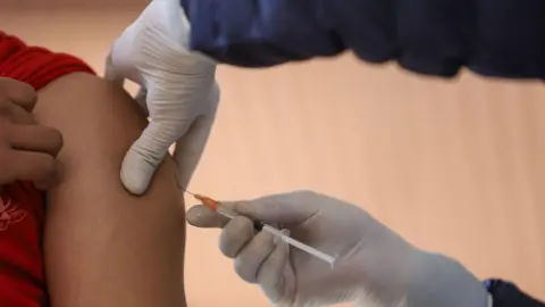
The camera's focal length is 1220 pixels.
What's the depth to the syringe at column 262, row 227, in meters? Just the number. 0.861
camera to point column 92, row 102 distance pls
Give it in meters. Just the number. 0.843
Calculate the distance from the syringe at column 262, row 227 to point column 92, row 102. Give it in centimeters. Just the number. 14.8
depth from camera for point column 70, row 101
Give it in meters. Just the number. 0.843
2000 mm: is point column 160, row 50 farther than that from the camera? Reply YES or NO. NO
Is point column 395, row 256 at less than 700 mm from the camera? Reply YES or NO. NO
